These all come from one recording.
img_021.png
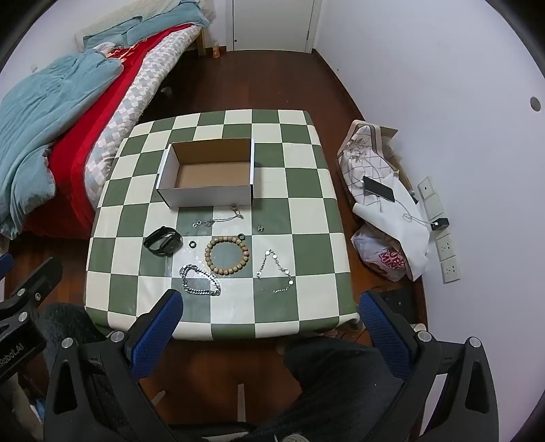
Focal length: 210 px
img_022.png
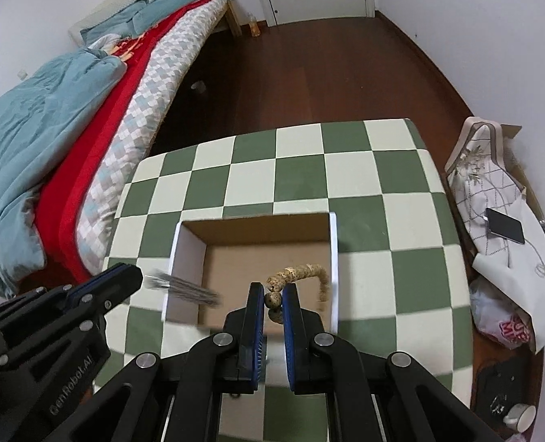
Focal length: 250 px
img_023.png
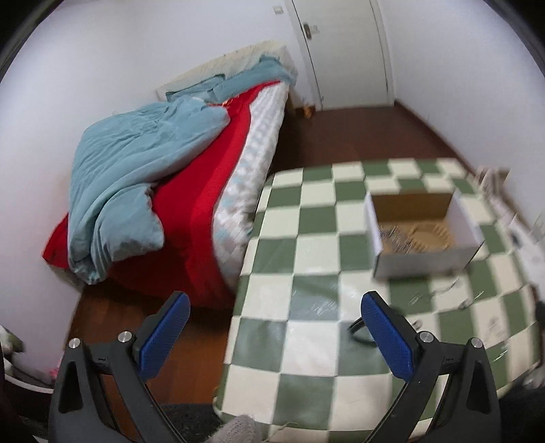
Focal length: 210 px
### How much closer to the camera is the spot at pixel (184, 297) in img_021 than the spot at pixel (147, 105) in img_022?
26.4 cm

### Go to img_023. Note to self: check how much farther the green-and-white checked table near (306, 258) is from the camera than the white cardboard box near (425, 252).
around 12.8 cm

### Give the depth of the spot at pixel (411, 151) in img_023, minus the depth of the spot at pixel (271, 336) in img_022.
90.9 cm

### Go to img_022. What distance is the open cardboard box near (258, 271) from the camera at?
around 31.4 cm

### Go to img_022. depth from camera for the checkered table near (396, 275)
around 27.1 cm

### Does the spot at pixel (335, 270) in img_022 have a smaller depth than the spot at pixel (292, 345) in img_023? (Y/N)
Y

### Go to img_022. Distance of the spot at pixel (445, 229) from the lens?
around 27.7 cm

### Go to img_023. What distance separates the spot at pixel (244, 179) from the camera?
around 55.9 cm

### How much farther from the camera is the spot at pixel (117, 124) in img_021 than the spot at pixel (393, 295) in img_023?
23.5 cm

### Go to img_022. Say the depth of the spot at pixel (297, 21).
around 165.0 cm

